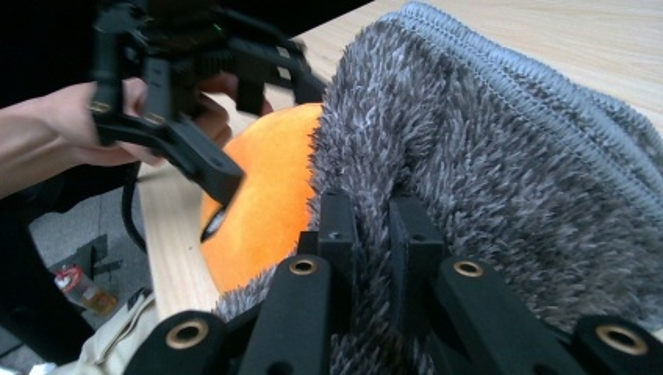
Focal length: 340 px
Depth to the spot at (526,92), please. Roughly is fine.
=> 0.09 metres.
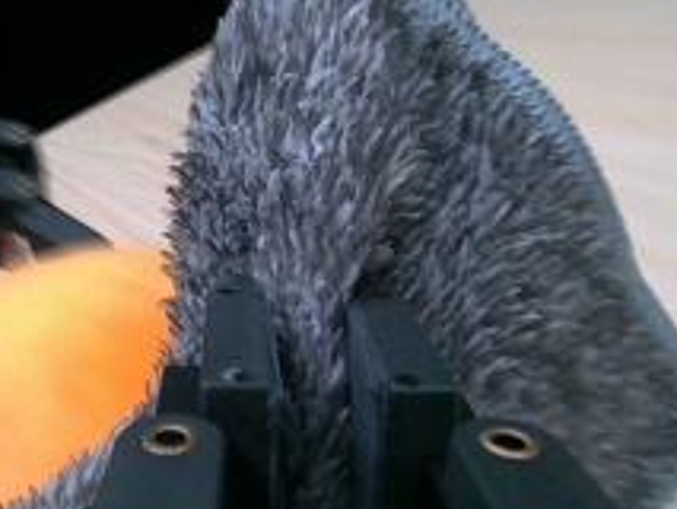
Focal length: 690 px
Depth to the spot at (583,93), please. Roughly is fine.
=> 0.41 metres.
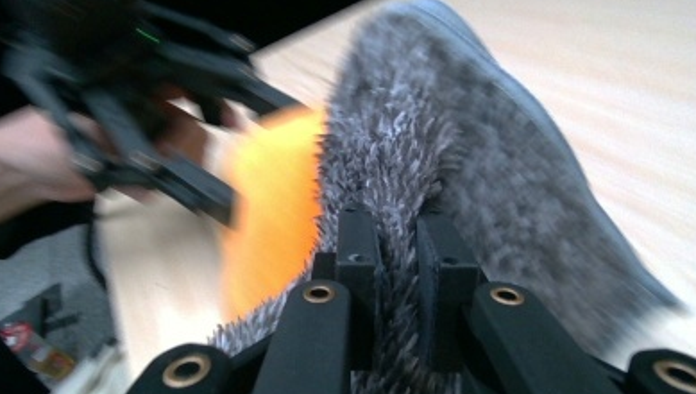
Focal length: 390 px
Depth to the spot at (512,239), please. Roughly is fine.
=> 0.10 metres.
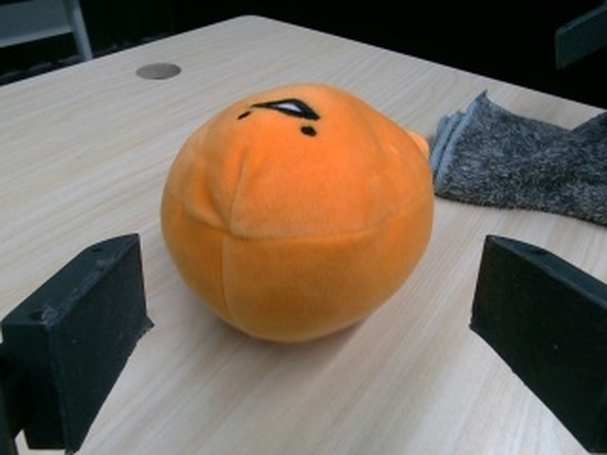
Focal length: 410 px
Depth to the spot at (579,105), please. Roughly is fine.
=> 0.45 metres.
